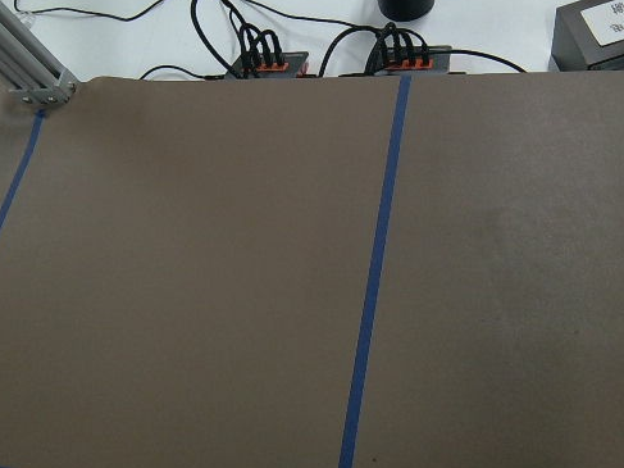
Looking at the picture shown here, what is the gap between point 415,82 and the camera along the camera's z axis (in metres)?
0.551

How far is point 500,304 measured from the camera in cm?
44.5

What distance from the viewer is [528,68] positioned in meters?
0.644

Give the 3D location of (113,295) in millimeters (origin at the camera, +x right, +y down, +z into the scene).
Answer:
(-179, 55, 543)

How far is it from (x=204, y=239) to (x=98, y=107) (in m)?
0.222

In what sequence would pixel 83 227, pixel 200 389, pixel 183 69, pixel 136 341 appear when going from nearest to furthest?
pixel 200 389 → pixel 136 341 → pixel 83 227 → pixel 183 69

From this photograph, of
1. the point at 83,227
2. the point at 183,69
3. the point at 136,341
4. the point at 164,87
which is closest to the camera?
the point at 136,341

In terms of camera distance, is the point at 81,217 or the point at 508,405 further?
the point at 81,217

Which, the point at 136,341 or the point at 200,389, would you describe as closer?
the point at 200,389

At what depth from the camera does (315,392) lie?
1.499 feet

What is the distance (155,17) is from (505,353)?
68.3 cm

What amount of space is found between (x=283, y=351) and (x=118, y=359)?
0.148 meters

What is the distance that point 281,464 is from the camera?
17.41 inches

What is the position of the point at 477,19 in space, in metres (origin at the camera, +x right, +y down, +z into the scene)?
(0.196, -0.254, 0.690)

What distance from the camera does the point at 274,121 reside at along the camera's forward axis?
1.891 ft

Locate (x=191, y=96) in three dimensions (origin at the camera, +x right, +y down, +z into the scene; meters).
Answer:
(-0.125, -0.143, 0.619)

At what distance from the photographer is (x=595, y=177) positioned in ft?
1.529

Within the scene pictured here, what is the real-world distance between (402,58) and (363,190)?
21.7 cm

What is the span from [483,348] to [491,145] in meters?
0.176

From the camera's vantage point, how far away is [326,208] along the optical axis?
1.711 feet

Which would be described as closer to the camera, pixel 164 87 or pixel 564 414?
pixel 564 414

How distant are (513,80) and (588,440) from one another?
1.009ft

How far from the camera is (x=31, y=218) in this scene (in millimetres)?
608
